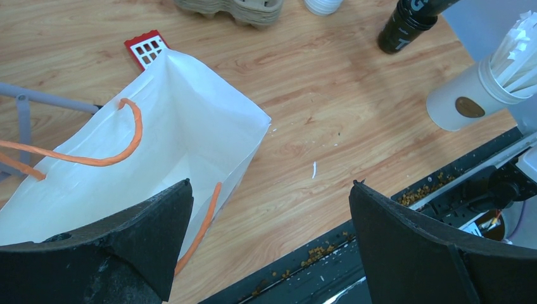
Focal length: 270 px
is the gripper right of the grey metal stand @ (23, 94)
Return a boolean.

True

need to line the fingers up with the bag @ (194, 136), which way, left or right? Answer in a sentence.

To line up with the bag @ (194, 136), the gripper must shift left.

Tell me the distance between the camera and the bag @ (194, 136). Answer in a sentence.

The camera depth at the bag @ (194, 136) is 381 millimeters.

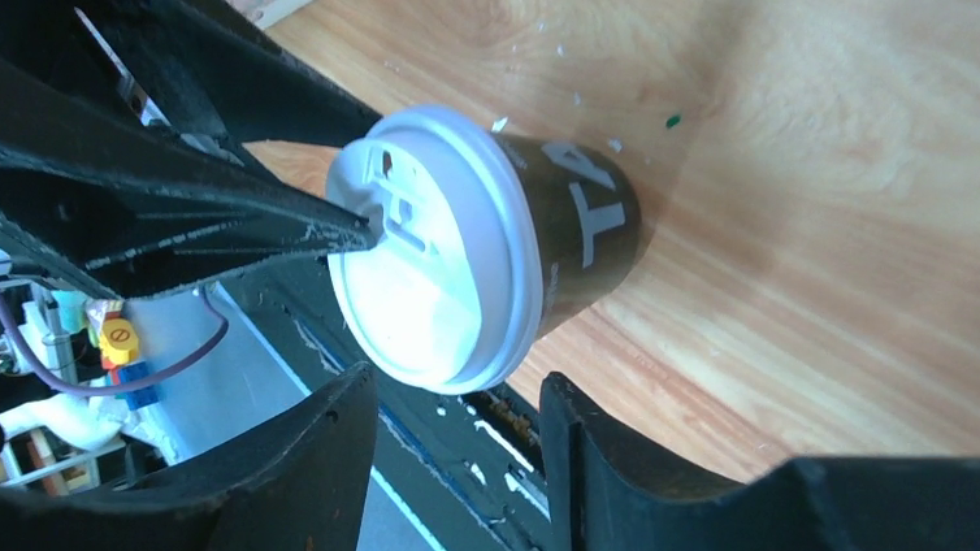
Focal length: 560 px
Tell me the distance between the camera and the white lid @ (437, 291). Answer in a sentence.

The camera depth at the white lid @ (437, 291) is 161 millimeters.

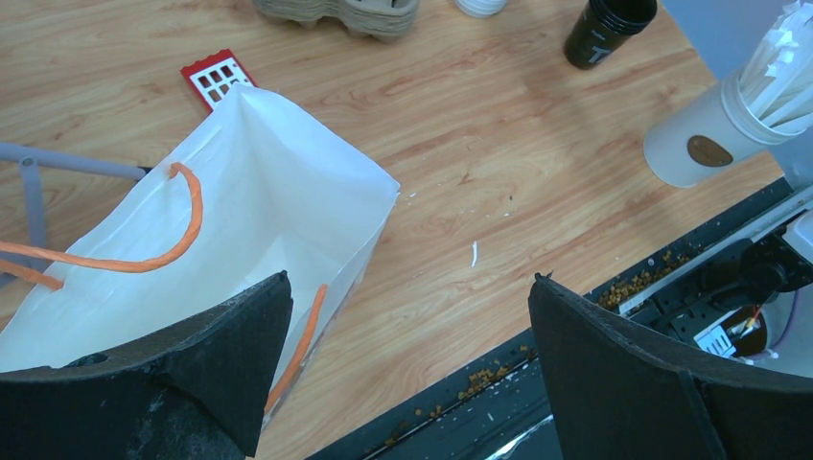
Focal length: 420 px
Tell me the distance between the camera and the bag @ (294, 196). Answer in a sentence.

The camera depth at the bag @ (294, 196) is 339 millimeters.

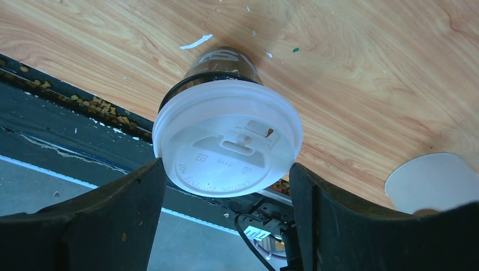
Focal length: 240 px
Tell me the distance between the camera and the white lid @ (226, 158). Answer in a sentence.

The camera depth at the white lid @ (226, 158) is 135 millimeters.

